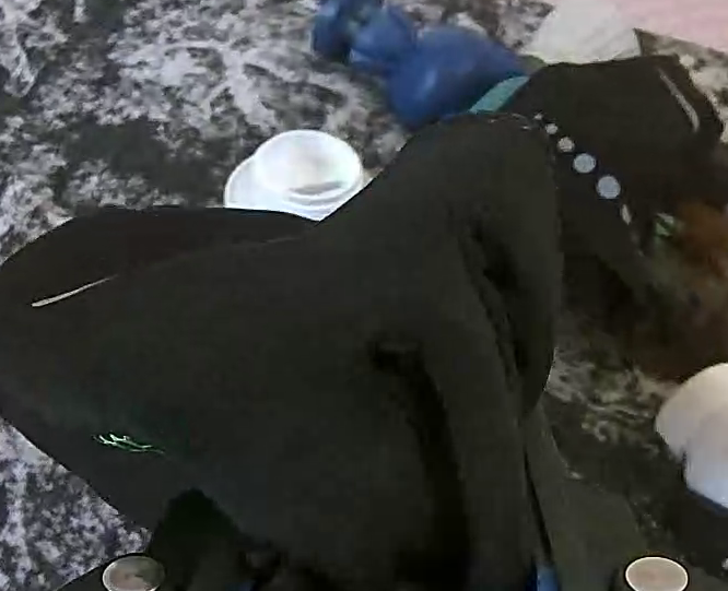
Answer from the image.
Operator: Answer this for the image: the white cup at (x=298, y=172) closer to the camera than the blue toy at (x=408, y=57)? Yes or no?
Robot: Yes.
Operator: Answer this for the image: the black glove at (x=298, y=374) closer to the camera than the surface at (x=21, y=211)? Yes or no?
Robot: Yes.
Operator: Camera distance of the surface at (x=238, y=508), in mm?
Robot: Close to 91 mm.
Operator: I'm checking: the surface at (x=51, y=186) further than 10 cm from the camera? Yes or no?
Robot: Yes.
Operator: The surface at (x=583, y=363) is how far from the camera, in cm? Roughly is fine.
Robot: 29 cm from the camera.
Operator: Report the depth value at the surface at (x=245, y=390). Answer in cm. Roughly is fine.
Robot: Close to 9 cm.
